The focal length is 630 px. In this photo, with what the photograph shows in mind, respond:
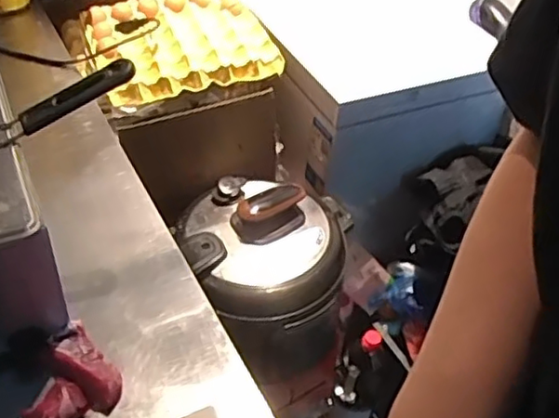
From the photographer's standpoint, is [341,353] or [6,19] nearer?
[6,19]

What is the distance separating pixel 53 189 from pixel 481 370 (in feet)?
1.87

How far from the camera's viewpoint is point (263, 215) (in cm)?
90.5

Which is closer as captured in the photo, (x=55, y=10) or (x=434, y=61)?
(x=55, y=10)

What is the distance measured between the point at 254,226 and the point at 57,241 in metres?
0.29

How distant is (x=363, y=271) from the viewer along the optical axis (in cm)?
119.3

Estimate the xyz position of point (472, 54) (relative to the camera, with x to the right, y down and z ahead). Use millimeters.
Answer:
(432, -349, 1467)

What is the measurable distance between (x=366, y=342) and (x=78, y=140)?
2.145ft

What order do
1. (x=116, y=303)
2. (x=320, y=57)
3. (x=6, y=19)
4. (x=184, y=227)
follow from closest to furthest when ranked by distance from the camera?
(x=116, y=303)
(x=184, y=227)
(x=6, y=19)
(x=320, y=57)

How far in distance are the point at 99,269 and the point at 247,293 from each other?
23.7 cm

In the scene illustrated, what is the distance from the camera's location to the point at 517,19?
0.42m

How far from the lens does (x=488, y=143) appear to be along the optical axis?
118.8cm

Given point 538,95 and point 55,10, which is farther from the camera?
point 55,10

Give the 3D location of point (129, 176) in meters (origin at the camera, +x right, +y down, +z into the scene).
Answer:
(-0.193, -0.042, 0.802)

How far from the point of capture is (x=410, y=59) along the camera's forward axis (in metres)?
1.49

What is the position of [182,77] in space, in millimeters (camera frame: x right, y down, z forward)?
(-152, -205, 981)

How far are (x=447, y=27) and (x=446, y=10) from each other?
1.46 inches

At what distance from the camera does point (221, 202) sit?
0.96 m

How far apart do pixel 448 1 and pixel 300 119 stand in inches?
23.04

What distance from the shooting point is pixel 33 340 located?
584 mm

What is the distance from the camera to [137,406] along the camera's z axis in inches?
22.44

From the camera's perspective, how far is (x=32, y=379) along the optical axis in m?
0.61

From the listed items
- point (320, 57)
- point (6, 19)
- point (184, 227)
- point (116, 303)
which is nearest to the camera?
point (116, 303)
